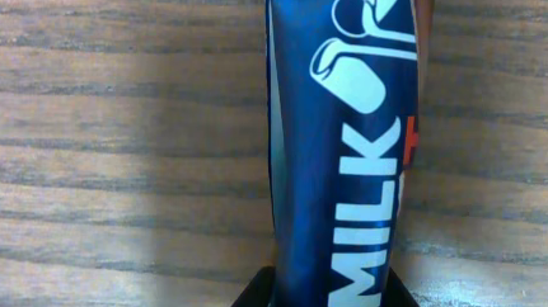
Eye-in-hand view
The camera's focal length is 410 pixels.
Query: What's the depth of the spot at pixel [115, 279] in this frame?
Result: 10.5 cm.
Query: Which is nearest the camera out of the spot at pixel [308, 39] and the spot at pixel [40, 239]?
Result: The spot at pixel [308, 39].
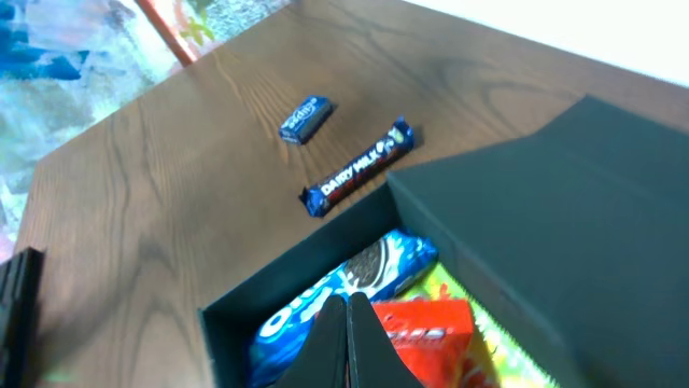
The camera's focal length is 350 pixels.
Query: What's the depth of the spot at pixel [567, 263] in this frame?
Result: 21.0 cm.
Query: Which is nearest the camera out of the spot at pixel [141, 340] and the spot at pixel [81, 118]?
Result: The spot at pixel [141, 340].
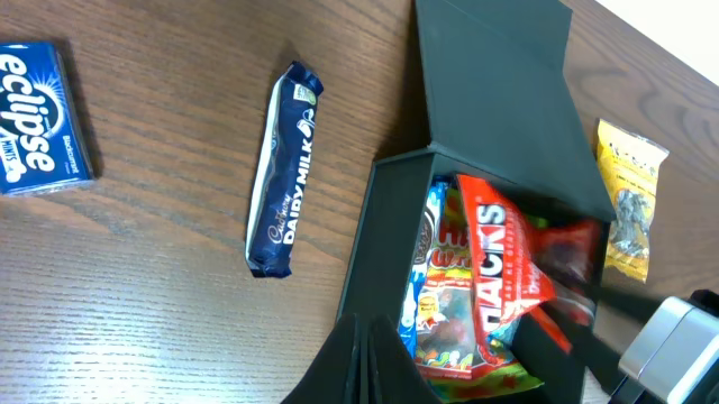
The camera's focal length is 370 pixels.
Query: What's the depth of the spot at pixel [436, 165] in this frame?
Result: 24.8 cm.
Query: Which is nearest the camera out of the spot at pixel [9, 124] and the spot at pixel [661, 119]?
Result: The spot at pixel [9, 124].
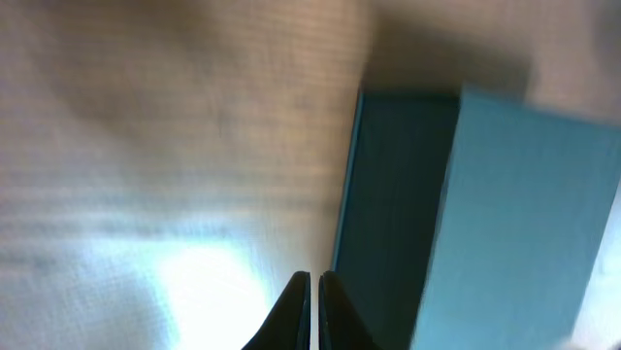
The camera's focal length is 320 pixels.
Query: What's the depth of the spot at pixel [371, 167] in this frame?
Result: 20.2 cm.
Query: Which is nearest the camera out of the spot at pixel [593, 39] and the spot at pixel [420, 313]?
Result: The spot at pixel [420, 313].
